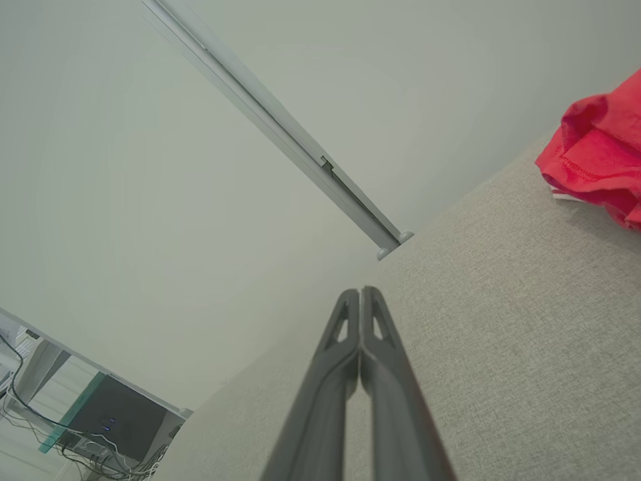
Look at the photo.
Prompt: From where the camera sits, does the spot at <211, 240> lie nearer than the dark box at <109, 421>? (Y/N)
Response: Y

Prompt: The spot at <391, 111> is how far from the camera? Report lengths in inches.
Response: 26.9 in

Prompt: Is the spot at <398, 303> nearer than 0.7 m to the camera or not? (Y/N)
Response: Y

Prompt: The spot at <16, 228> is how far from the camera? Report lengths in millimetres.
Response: 915 mm

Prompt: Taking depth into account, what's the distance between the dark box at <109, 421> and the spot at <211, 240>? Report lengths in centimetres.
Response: 174.5 cm

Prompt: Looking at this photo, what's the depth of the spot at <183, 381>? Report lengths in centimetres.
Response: 113.3 cm

